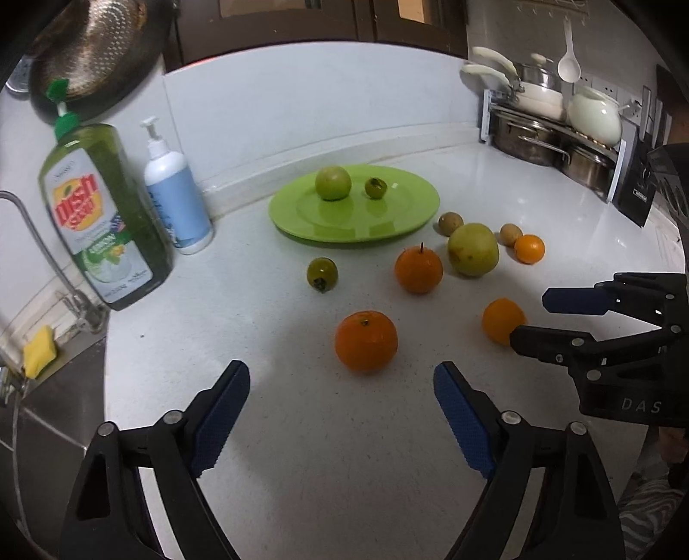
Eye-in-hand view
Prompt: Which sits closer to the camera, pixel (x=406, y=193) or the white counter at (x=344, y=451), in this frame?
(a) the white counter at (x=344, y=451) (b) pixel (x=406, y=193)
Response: a

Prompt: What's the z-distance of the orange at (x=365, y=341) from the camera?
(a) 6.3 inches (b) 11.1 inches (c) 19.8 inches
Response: a

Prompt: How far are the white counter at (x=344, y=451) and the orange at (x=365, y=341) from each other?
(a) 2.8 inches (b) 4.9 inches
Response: a

